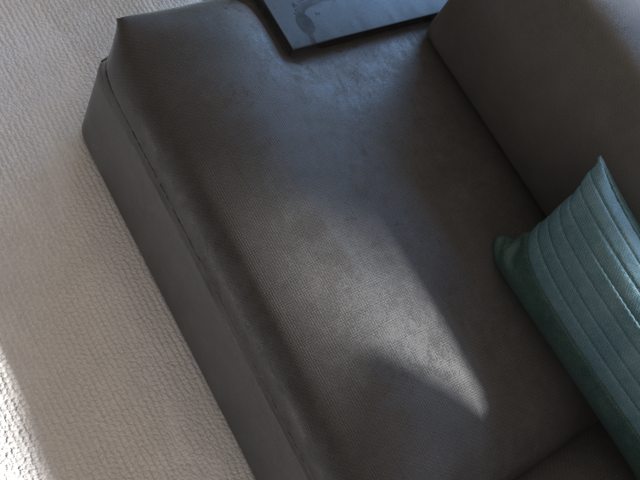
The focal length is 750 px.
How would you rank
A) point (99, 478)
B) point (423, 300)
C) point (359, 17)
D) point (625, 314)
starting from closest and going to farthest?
point (625, 314), point (423, 300), point (99, 478), point (359, 17)

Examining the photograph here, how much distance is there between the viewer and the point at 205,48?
1.28 metres

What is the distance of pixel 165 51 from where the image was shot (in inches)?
49.9

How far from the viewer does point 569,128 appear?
1.25 metres

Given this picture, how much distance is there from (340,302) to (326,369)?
10 centimetres

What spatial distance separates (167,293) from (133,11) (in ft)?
2.35

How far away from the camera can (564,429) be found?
1240 mm

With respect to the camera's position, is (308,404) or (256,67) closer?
(308,404)

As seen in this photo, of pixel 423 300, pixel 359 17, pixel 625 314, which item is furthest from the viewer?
pixel 359 17

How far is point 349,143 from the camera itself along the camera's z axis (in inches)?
50.6

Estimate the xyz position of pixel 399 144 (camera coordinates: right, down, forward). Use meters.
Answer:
(0.14, -0.17, 1.33)

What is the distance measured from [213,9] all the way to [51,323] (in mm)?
633

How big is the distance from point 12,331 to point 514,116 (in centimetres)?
97

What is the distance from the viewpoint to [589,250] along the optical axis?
3.71ft

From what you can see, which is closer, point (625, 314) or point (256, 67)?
point (625, 314)

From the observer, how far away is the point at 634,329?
3.61 ft

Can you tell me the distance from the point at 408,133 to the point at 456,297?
318 millimetres

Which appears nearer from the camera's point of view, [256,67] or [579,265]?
[579,265]

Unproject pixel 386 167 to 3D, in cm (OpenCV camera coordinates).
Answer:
(11, -12, 129)

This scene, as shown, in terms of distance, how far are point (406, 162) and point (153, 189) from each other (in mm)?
444

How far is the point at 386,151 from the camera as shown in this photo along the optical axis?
131 cm

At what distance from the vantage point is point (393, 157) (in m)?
1.31

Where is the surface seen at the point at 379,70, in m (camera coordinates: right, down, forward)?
(0.11, -0.31, 1.40)
